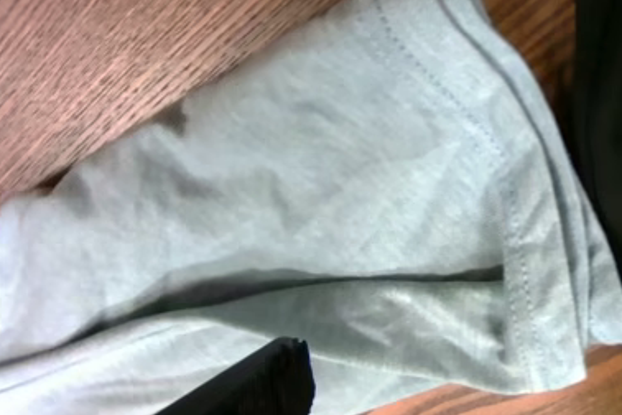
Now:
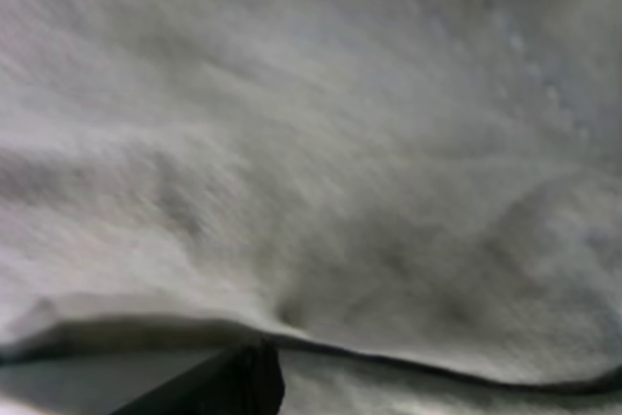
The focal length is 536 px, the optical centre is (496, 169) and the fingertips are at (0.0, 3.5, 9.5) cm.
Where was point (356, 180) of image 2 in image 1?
[366, 175]
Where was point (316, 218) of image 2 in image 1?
[347, 196]
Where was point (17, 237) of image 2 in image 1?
[190, 219]
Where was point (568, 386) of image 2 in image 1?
[473, 272]
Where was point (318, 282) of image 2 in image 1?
[348, 229]
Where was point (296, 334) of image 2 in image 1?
[331, 272]
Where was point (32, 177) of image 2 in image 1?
[205, 184]
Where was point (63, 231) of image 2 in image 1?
[216, 213]
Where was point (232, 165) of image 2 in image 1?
[306, 176]
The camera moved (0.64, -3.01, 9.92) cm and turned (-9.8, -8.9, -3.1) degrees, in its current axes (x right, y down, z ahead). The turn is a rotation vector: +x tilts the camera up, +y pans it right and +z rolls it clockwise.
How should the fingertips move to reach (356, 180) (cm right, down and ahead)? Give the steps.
Match in image 1: (366, 175)
Lens distortion: small
Corrected for the turn = (366, 175) rotated by (9.8, 8.9, 3.1) degrees = (453, 79)
Disparity in y = 79 - 180 = -101 px
Pixels from centre = 79 - 169 = -90 px
Depth = (focal length × move down - pixels from centre × move ahead) / disparity = (536 × (-3.01) - (-90) × 9.92) / (-101) = (-1613.36 - (-892.8)) / (-101) = -720.56 / (-101) = 7.1 cm
Right of the camera = (x - centre x) × depth / focal length = (356 - 496) × 7.1 / 536 = -1.9 cm
Down from the camera = (y - centre y) × depth / focal length = (180 - 169) × 7.1 / 536 = 0.1 cm
From the fingertips = (right, down, depth) - fingertips = (-1.9, 0.1, 7.1) - (0.0, 3.5, 9.5) = (-1.9, -3.4, -2.4) cm
Between the fingers? no
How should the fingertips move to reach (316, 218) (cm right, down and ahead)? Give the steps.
Match in image 1: (347, 196)
Lens distortion: small
Corrected for the turn = (347, 196) rotated by (9.8, 8.9, 3.1) degrees = (434, 99)
Disparity in y = 99 - 218 = -119 px
Pixels from centre = 99 - 169 = -70 px
Depth = (focal length × move down - pixels from centre × move ahead) / disparity = (536 × (-3.01) - (-70) × 9.92) / (-119) = (-1613.36 - (-694.4)) / (-119) = -918.96 / (-119) = 7.7 cm
Right of the camera = (x - centre x) × depth / focal length = (316 - 496) × 7.7 / 536 = -2.6 cm
Down from the camera = (y - centre y) × depth / focal length = (218 - 169) × 7.7 / 536 = 0.7 cm
From the fingertips = (right, down, depth) - fingertips = (-2.6, 0.7, 7.7) - (0.0, 3.5, 9.5) = (-2.6, -2.8, -1.8) cm
Between the fingers? no
